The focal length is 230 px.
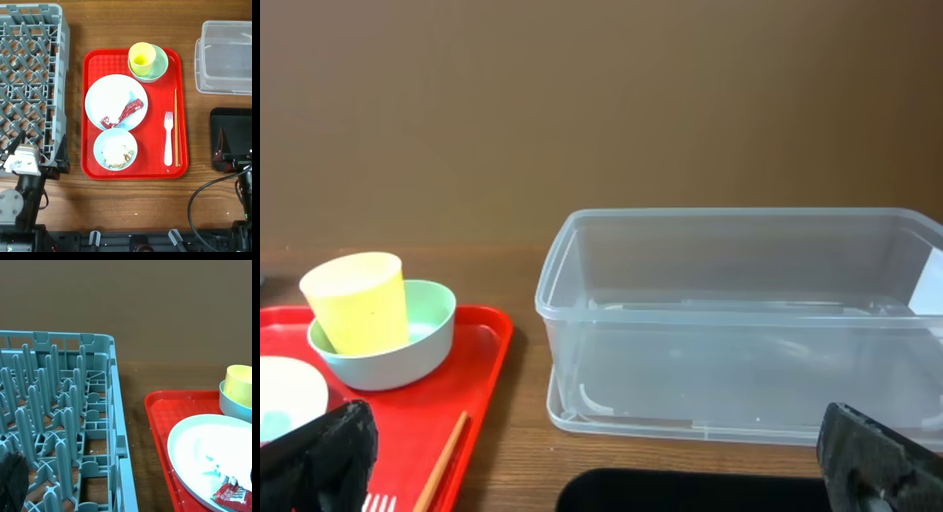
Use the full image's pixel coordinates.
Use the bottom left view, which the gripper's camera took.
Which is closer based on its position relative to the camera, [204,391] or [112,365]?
[112,365]

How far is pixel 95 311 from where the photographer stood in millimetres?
561

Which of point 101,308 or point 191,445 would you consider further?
point 101,308

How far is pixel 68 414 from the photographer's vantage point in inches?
10.53

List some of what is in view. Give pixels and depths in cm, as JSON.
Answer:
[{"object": "red tray", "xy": [157, 434], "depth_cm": 35.2}, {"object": "rack", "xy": [21, 421], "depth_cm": 26.8}]

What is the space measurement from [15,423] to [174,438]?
0.257 meters

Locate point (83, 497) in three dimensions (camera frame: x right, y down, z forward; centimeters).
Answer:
(-4.9, 13.0, 26.7)

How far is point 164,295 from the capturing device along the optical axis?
21.80 inches

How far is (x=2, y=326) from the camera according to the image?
0.561m

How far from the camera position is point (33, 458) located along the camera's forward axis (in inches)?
11.66

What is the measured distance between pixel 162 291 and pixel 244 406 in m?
0.339

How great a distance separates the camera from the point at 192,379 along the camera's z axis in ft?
1.813

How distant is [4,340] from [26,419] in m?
0.299

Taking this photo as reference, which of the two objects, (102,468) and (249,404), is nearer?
(102,468)

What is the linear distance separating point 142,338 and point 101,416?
28.6 cm

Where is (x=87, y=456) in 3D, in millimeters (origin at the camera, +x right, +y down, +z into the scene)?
(-51, 94, 306)

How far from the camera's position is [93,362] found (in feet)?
1.683

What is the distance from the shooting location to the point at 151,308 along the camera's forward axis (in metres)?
0.566
